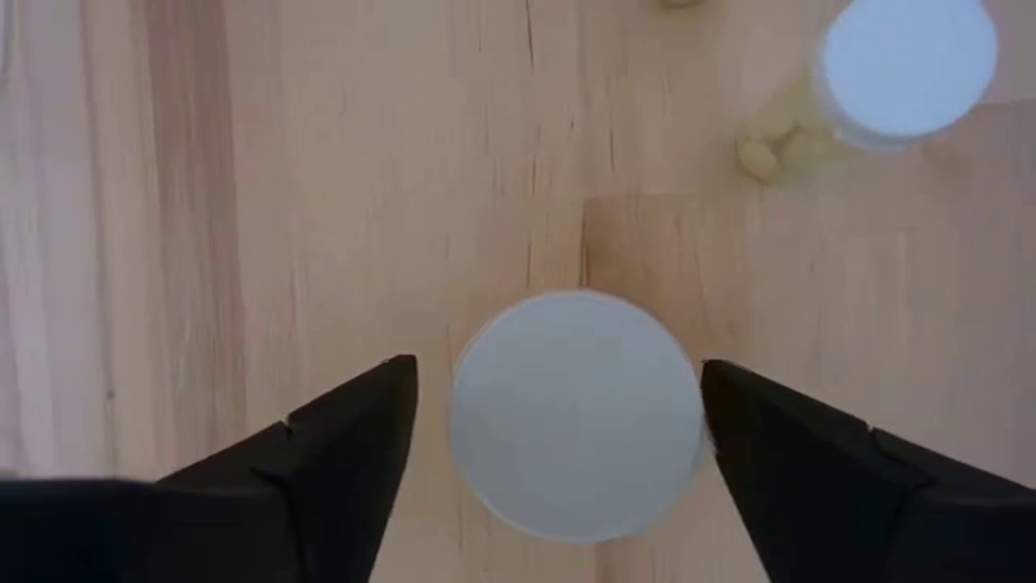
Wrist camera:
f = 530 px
### If the bottle at x=897, y=78 and the wide white cap at x=577, y=412 were accidentally swapped, on which side of the bottle at x=897, y=78 would the wide white cap at x=577, y=412 then be, right or left?
A: right B: left
A: right

### If the bottle at x=897, y=78 were pushed sideways until it fit snugly against the wide white cap at x=577, y=412, which way would it travel in the photo, right or left?
A: right B: left
B: left

